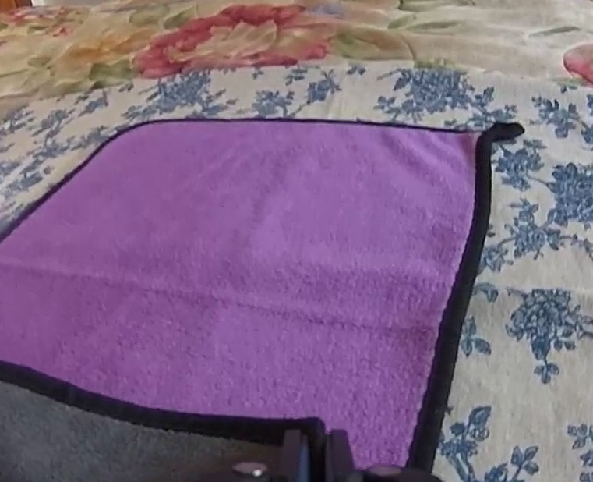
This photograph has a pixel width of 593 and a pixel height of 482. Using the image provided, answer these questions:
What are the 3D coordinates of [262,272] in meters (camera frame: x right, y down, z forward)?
(-0.016, 0.015, 0.269)

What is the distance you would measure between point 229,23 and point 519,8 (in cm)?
36.3

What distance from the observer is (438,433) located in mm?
187

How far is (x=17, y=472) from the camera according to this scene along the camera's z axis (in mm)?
160

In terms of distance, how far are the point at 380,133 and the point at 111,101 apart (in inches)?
10.90

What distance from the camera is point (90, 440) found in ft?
0.530

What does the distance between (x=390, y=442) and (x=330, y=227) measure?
131 millimetres

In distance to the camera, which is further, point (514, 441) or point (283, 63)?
point (283, 63)

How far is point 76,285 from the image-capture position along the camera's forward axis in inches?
11.17

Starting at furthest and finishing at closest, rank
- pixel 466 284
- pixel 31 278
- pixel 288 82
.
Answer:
pixel 288 82 → pixel 31 278 → pixel 466 284

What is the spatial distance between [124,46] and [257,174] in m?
0.493

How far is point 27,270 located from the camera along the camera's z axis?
301mm

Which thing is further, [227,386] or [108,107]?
[108,107]

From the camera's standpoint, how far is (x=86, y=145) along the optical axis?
441mm

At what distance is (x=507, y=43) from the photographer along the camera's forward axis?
540 millimetres

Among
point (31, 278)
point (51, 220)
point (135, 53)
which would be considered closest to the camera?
point (31, 278)

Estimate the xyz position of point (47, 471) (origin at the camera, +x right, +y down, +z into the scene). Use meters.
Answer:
(-0.079, 0.070, 0.158)

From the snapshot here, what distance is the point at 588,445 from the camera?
0.578 feet

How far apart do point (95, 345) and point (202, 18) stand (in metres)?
0.615

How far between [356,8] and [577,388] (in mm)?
605

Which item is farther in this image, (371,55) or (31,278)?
(371,55)

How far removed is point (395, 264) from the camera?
0.854 ft

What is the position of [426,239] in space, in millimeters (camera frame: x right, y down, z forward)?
(63, -1, 274)
